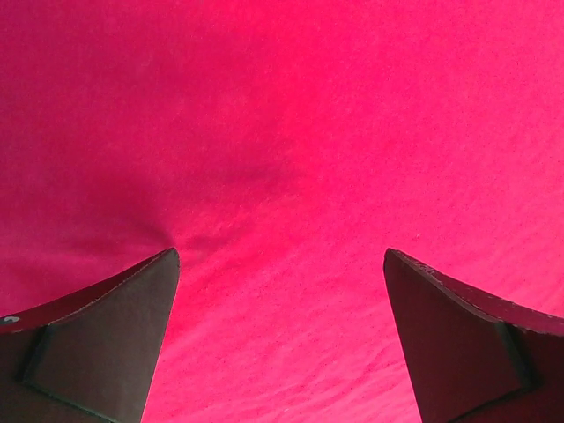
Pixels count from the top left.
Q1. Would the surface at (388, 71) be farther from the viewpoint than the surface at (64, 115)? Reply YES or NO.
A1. YES

